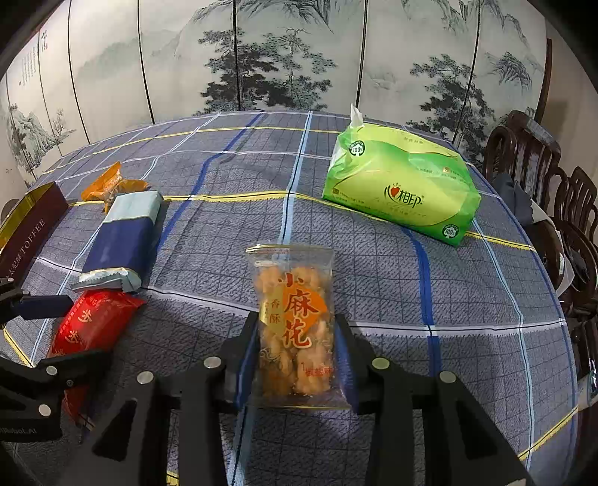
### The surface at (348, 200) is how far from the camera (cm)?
18.7 cm.

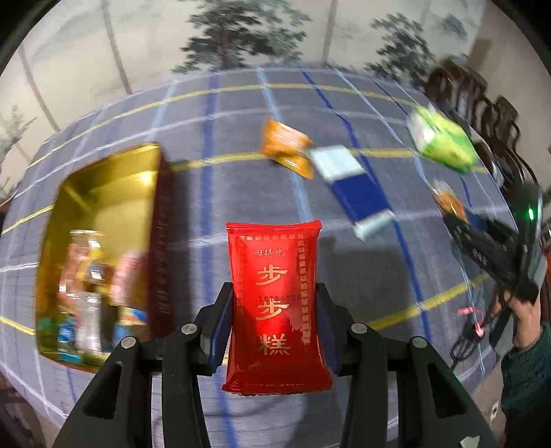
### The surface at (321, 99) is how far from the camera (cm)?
33.5 cm.

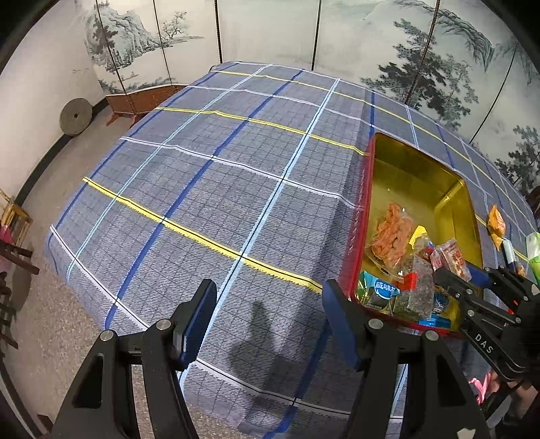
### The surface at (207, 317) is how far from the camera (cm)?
9.3 cm.

